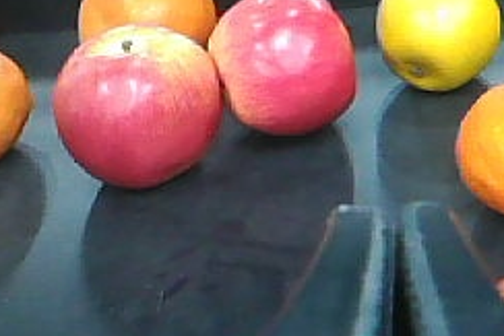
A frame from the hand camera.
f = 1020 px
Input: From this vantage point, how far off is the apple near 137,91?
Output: 57.8 centimeters
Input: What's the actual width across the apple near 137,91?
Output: 9.4 centimeters
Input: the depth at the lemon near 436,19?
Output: 65.4 centimeters
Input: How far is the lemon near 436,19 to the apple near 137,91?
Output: 19.3 centimeters
